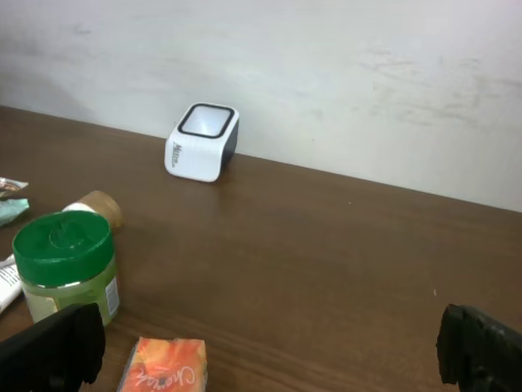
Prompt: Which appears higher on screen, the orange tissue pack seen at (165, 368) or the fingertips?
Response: the fingertips

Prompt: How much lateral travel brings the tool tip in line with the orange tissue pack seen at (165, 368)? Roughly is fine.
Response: left by 69 mm

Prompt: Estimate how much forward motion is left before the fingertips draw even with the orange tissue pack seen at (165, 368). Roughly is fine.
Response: 97 mm

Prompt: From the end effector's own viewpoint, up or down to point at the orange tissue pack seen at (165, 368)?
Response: down

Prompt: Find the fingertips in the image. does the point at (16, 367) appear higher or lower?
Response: lower

